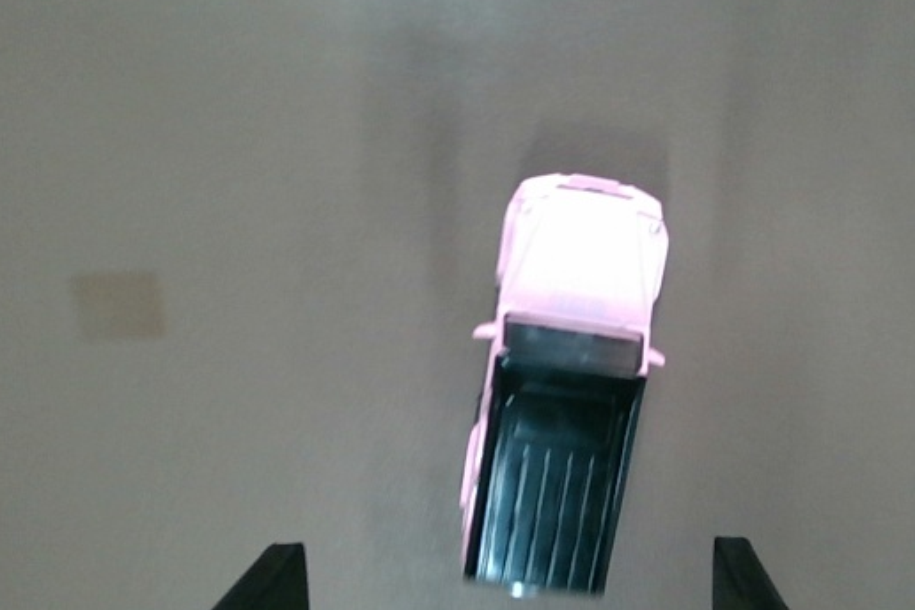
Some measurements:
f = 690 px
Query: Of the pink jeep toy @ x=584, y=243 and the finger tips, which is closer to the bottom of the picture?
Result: The finger tips
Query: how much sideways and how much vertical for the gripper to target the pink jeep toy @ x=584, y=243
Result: Right 1.8 cm; up 7.4 cm
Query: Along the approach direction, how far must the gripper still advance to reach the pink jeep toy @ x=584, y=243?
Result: 3.3 cm
